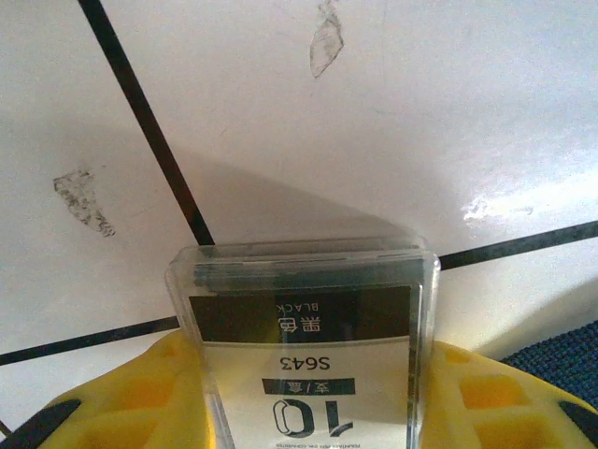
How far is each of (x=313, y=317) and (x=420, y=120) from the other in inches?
1.74

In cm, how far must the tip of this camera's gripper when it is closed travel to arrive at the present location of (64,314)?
6.5

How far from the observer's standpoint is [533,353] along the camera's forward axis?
89 millimetres

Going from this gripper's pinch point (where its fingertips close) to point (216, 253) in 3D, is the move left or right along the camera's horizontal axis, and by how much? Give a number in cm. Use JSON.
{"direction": "left", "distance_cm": 1.9}

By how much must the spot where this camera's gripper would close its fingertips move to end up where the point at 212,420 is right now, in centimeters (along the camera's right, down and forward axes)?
(-2.3, 1.6, 0.1)

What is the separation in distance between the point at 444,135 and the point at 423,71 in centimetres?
1.2

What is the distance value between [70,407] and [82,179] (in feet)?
0.150

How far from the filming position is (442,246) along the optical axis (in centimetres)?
8.0

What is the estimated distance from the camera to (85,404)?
6.9 cm

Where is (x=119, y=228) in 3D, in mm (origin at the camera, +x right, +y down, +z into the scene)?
(-41, 1, 85)

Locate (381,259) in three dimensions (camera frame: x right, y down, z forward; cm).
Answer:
(1.6, 0.6, 7.2)

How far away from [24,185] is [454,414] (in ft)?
0.334

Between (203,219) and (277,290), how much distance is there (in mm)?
24

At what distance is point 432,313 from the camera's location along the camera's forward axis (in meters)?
0.079

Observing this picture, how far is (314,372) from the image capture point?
83mm

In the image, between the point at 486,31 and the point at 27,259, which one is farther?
the point at 27,259

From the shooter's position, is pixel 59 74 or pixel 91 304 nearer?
pixel 59 74

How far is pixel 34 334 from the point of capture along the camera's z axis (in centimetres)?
10.3

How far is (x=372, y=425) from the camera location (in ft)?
0.294

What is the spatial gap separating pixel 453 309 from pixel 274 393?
1.85 inches

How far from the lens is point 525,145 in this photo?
6.9 centimetres

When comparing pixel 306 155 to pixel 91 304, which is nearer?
pixel 306 155

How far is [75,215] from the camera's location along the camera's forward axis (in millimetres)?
85

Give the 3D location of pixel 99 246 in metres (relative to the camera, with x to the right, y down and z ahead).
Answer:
(-0.047, 0.005, 0.088)
